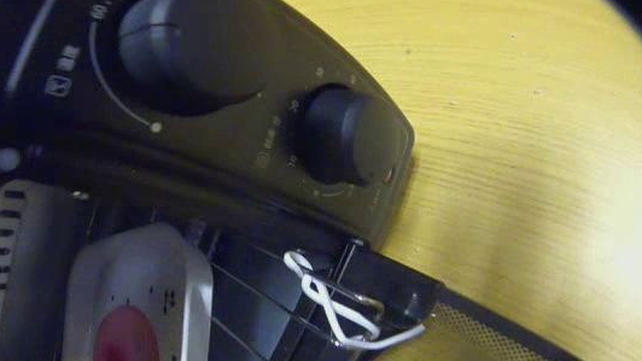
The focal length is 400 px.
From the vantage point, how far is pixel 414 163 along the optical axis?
218 millimetres

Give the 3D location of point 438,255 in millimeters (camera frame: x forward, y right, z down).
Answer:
(193, 61, 37)

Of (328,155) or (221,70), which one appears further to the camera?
(328,155)

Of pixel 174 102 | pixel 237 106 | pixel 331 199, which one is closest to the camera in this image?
pixel 174 102

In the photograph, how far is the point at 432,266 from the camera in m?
0.19

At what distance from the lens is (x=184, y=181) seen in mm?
95

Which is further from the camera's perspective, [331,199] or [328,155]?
[331,199]

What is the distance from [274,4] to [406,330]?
13.4 centimetres

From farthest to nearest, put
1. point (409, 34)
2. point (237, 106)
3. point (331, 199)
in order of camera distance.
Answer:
point (409, 34), point (331, 199), point (237, 106)

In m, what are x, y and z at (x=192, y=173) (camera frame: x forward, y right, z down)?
(0.096, -0.032, -0.003)

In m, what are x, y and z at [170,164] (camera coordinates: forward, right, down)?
(0.090, -0.035, -0.005)

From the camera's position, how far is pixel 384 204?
7.25 inches

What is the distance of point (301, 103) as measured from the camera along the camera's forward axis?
4.82 inches

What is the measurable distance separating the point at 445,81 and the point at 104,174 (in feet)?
0.66

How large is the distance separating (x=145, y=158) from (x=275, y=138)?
42 mm

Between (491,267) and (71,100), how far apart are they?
0.18m

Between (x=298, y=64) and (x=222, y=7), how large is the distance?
0.04 m

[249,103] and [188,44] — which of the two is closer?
[188,44]

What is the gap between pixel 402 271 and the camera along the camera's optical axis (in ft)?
0.51

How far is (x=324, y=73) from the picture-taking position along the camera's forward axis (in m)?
0.13

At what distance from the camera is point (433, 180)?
0.684 feet

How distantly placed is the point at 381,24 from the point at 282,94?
0.19m

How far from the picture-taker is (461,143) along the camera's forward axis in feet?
0.68
